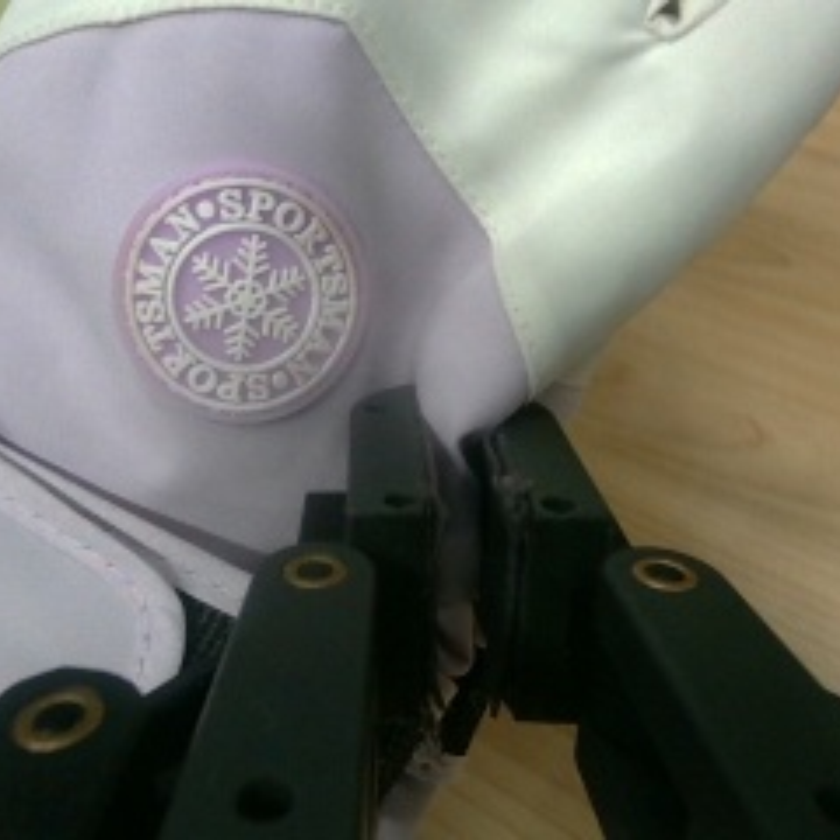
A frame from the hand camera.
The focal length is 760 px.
<question>How wide should I open the fingers to get around the round snowflake badge?</question>
<answer>29 mm wide.</answer>
<question>What's the distance to the round snowflake badge from the camera position?</question>
<answer>About 94 mm from the camera.</answer>
